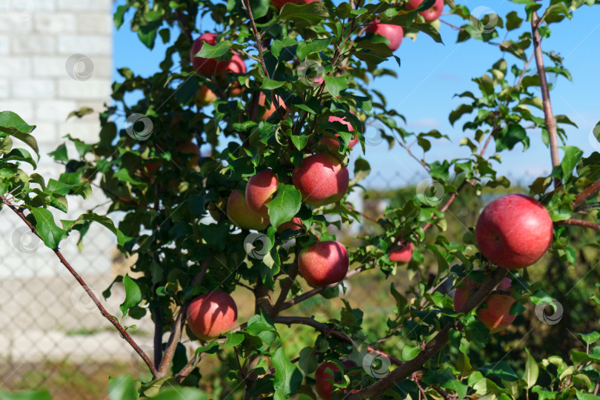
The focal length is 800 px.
Input: Depth reading at the ripe red apple at (514, 231)?
Output: 81.1 cm
Input: need width of the ripe red apple at (514, 231)
Output: 7.5 cm
Input: Teleop here, how wide is the tree branch at (546, 95) so I can set the jaws?
Output: 0.9 cm
Input: distance camera the tree branch at (546, 95)
Output: 93.0 cm
